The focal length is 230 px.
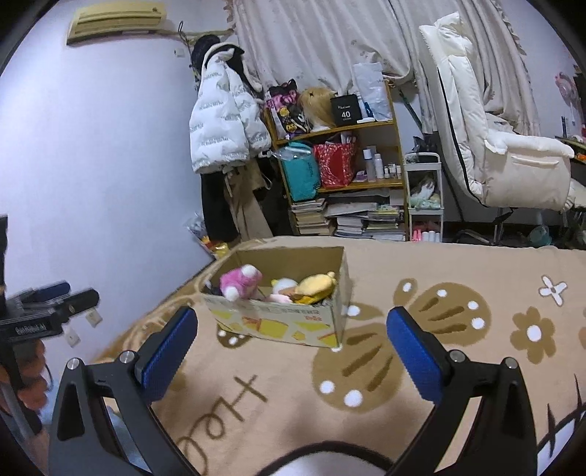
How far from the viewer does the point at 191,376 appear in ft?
1.093

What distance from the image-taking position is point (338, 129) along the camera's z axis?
1041mm

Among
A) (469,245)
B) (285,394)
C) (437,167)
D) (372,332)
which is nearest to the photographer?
(285,394)

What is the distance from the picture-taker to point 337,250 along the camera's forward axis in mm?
406

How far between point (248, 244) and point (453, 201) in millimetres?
1247

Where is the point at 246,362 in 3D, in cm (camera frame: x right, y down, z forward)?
(-8.2, 21.2, 35.6)

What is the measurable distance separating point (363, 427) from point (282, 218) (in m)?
1.319

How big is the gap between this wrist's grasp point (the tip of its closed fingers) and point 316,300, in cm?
23.8

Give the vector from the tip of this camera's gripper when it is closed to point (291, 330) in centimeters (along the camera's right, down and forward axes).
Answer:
(-0.3, 10.4, 21.6)

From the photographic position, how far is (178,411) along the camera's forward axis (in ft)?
0.864

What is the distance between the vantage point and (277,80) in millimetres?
1181

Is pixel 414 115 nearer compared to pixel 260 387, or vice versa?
pixel 260 387

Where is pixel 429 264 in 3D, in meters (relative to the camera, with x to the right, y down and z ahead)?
(0.317, 0.051, 0.453)

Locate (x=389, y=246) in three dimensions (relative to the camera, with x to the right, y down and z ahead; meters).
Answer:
(0.266, 0.009, 0.578)

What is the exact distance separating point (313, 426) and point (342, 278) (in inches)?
9.31

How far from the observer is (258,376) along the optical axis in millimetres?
324

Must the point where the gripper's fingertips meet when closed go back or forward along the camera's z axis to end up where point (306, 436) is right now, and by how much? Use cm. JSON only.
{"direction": "forward", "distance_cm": 8.6}

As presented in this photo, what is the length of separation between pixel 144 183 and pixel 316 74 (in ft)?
4.047

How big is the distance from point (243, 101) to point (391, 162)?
919 mm

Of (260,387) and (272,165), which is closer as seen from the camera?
(260,387)

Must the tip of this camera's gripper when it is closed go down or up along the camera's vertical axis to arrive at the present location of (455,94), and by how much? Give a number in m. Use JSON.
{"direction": "up", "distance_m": 0.519}

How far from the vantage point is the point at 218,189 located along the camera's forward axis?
1244 mm

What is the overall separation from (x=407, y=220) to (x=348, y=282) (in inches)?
34.09

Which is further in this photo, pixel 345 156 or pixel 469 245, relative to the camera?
pixel 345 156

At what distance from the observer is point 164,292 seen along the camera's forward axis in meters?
1.268

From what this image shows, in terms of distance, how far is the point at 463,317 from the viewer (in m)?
0.294

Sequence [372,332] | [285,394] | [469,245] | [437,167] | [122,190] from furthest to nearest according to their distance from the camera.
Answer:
1. [122,190]
2. [437,167]
3. [469,245]
4. [372,332]
5. [285,394]
